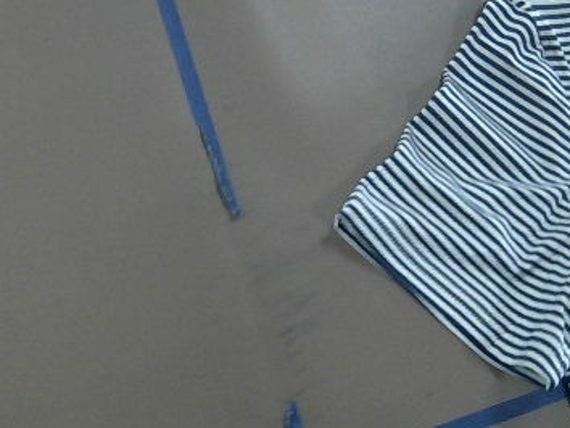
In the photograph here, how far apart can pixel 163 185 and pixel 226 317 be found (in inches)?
3.18

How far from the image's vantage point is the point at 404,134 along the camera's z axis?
0.448m

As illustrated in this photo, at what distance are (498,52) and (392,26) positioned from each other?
68 mm

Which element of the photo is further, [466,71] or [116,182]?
[466,71]

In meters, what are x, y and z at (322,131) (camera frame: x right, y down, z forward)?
(0.022, -0.048, 0.444)

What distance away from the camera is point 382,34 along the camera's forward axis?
1.546ft

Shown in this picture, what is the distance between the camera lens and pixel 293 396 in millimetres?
394

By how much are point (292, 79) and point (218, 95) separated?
4.6cm

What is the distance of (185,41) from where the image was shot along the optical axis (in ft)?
1.456

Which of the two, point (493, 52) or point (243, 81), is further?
point (493, 52)

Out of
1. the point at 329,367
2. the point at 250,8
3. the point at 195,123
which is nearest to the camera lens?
the point at 329,367

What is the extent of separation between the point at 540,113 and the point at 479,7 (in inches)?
3.22

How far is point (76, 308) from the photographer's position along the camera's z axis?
0.388 metres

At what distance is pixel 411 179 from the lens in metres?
0.435

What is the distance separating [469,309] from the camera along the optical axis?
425mm

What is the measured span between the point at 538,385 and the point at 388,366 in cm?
8.9

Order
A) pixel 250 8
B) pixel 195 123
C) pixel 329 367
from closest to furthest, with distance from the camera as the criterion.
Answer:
pixel 329 367 → pixel 195 123 → pixel 250 8

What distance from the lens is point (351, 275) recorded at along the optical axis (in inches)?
16.57

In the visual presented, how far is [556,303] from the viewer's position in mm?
430

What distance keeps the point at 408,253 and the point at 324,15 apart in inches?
6.13

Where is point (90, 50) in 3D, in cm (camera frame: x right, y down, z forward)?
(-10.9, -9.1, 43.2)

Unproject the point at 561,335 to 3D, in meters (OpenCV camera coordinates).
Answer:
(0.158, 0.070, 0.423)

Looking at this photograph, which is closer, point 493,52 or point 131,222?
point 131,222
